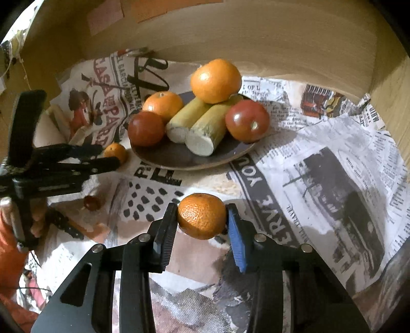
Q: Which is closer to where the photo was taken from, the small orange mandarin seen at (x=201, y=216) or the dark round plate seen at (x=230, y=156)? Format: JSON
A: {"estimate": "small orange mandarin"}
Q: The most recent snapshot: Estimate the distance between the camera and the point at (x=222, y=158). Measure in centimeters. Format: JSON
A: {"estimate_cm": 16.6}
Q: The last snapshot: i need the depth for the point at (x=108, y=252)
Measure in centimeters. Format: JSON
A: {"estimate_cm": 6.5}
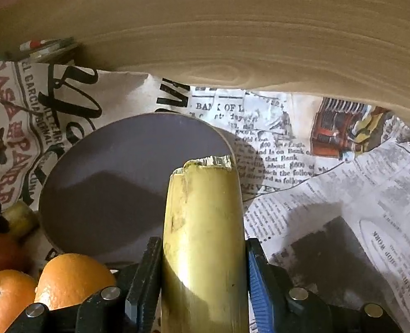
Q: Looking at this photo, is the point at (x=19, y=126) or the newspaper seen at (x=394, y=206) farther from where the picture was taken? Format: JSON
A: {"estimate": "point at (x=19, y=126)"}
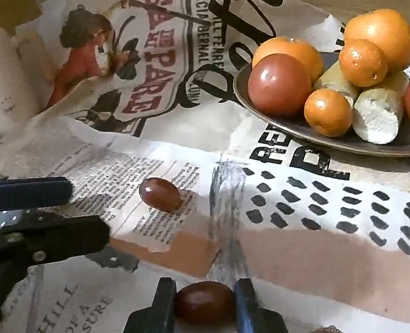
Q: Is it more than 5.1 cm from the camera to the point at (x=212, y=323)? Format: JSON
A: {"estimate": true}
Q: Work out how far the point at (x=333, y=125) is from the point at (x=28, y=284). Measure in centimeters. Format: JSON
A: {"estimate_cm": 21.1}
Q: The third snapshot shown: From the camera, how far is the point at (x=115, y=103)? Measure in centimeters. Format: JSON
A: {"estimate_cm": 30.1}
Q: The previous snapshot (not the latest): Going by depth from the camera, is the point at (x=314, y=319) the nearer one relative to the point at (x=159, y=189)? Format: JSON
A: {"estimate": true}
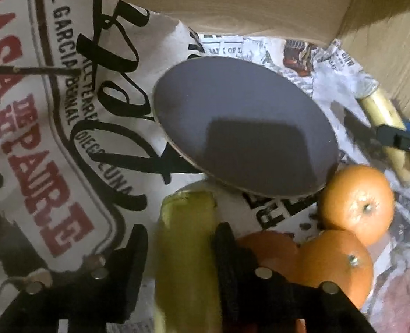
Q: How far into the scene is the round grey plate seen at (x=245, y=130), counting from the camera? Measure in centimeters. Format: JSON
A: {"estimate_cm": 21.2}
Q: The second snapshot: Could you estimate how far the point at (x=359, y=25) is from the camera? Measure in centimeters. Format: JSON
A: {"estimate_cm": 21.1}
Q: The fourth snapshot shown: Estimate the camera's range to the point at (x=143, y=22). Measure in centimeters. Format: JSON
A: {"estimate_cm": 17.8}
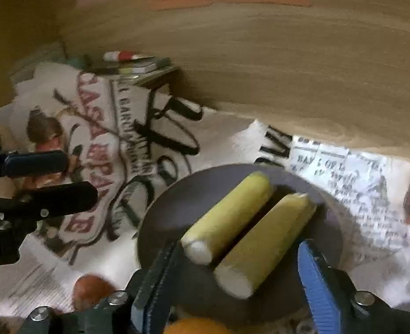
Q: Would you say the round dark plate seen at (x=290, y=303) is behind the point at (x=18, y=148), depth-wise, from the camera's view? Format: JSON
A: {"estimate": false}
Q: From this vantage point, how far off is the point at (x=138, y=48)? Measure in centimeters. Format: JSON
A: {"estimate_cm": 38.4}
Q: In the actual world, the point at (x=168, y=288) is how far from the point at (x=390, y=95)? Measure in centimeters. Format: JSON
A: {"estimate_cm": 29.3}
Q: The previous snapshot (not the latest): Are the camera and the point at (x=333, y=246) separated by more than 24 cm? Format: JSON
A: {"estimate": false}
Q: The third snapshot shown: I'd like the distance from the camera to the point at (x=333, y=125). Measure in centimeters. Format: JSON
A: {"estimate_cm": 17.9}
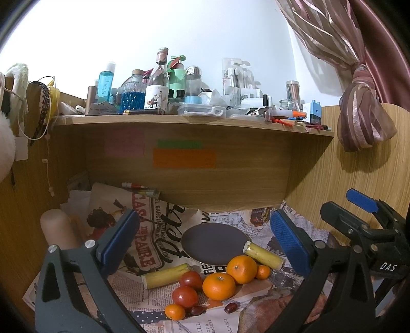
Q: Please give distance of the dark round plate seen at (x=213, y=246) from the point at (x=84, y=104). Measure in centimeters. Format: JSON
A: {"estimate_cm": 60.6}
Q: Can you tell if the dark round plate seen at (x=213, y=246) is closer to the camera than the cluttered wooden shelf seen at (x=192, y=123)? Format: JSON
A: {"estimate": false}
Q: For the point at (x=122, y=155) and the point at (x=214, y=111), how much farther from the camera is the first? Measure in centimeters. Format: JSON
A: {"estimate_cm": 19.0}
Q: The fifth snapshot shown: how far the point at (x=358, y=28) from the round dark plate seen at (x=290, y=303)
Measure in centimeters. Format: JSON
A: {"estimate_cm": 26.9}
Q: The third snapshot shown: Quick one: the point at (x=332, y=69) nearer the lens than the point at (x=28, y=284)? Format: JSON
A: {"estimate": false}
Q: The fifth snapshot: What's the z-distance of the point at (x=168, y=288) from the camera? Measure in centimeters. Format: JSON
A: {"estimate_cm": 8.9}
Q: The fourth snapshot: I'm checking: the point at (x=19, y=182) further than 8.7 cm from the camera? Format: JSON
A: {"estimate": true}
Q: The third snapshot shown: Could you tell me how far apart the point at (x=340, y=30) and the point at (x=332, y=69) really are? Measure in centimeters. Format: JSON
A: {"estimate_cm": 13.1}
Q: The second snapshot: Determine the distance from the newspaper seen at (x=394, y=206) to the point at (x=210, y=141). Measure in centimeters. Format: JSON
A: {"estimate_cm": 19.9}
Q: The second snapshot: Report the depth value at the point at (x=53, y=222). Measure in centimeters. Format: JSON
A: {"estimate_cm": 19.9}
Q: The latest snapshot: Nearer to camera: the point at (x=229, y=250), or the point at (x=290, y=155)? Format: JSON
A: {"estimate": "point at (x=229, y=250)"}
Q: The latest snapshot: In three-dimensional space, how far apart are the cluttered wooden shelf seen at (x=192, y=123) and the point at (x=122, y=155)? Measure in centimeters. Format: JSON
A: {"estimate_cm": 31.5}
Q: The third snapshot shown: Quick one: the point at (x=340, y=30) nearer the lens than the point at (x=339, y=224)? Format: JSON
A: {"estimate": false}
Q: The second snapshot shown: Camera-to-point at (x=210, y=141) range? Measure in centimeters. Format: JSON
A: {"estimate_cm": 25.9}
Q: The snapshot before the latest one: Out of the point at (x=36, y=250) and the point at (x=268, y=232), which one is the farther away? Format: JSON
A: {"estimate": "point at (x=36, y=250)"}
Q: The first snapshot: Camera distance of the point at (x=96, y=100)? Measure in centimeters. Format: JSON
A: {"estimate_cm": 28.8}
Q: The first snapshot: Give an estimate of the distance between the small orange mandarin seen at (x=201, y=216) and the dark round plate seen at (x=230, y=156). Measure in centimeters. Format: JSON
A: {"estimate_cm": 8.2}
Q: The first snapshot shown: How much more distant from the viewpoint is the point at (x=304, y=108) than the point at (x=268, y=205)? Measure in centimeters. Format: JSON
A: {"estimate_cm": 9.7}
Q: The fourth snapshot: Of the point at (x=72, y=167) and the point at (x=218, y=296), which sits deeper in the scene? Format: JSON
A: {"estimate": "point at (x=72, y=167)"}
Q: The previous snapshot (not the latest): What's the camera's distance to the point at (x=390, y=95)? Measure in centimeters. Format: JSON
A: {"estimate_cm": 24.2}
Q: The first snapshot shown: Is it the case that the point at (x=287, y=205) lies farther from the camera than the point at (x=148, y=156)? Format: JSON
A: {"estimate": false}
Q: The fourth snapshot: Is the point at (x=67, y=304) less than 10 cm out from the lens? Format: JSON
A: {"estimate": true}
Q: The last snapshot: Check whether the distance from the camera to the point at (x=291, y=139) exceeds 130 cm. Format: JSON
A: {"estimate": false}
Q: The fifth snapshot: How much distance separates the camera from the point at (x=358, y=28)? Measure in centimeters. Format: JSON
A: {"estimate_cm": 22.2}
